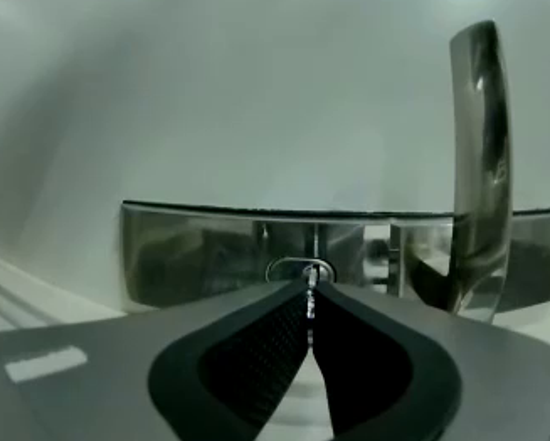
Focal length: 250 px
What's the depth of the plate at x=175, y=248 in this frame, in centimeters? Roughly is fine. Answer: 18 cm
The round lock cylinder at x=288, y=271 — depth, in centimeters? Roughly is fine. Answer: 16 cm
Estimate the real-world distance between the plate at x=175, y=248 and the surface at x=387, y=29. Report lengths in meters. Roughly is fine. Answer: 0.21 m
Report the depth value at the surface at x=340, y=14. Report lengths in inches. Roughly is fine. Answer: 5 in
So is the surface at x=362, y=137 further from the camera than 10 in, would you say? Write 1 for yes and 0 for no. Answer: 0
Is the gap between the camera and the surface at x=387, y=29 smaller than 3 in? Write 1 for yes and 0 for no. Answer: 0
